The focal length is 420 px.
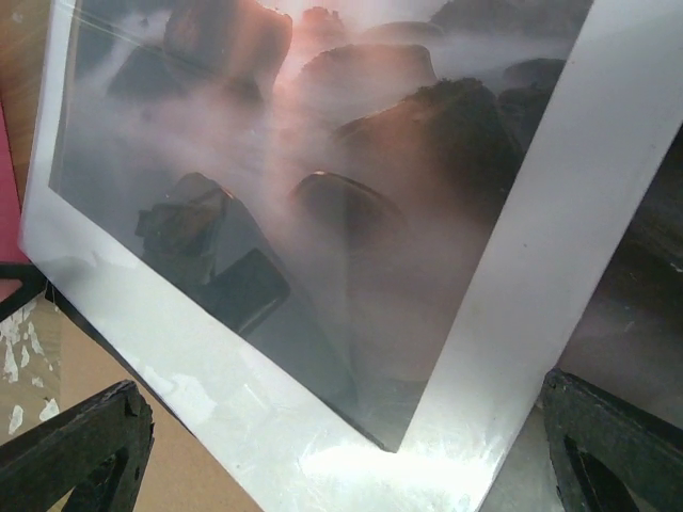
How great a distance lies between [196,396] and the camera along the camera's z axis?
17.3 cm

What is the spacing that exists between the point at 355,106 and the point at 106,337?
180mm

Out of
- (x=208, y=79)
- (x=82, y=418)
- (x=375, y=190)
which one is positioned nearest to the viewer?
(x=82, y=418)

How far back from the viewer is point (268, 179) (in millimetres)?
146

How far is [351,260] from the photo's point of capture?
0.127m

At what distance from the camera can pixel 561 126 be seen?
0.094 metres

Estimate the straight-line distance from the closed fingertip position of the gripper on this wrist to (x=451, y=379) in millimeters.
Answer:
32

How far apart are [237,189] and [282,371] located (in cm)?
6.8

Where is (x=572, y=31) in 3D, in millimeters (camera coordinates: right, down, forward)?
(52, -51, 93)

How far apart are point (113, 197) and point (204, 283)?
0.082m

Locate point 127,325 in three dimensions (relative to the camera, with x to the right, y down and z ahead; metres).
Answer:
(-0.106, 0.033, 0.204)

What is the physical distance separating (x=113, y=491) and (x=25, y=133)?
0.296 metres

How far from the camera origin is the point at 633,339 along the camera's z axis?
3.42 inches

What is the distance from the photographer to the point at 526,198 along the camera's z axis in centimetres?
9.9

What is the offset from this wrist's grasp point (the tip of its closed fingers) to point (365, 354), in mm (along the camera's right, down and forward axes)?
(6, -4, 30)

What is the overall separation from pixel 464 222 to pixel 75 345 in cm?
23.3

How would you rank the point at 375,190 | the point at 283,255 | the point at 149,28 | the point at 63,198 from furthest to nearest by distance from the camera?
1. the point at 63,198
2. the point at 149,28
3. the point at 283,255
4. the point at 375,190

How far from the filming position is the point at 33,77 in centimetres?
27.1

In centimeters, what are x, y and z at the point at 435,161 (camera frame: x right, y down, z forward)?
(2.5, -2.6, 11.1)

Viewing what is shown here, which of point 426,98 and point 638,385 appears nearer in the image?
point 638,385

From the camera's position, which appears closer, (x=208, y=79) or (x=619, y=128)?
(x=619, y=128)

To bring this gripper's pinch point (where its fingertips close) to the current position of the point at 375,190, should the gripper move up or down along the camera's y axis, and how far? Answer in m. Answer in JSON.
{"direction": "up", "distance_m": 0.052}

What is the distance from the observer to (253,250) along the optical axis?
15.1cm

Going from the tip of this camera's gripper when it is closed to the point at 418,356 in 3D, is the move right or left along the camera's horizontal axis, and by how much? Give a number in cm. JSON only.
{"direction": "right", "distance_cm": 2.1}

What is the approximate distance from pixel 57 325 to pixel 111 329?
78mm

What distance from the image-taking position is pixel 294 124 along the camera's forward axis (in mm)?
139

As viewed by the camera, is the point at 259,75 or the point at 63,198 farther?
the point at 63,198
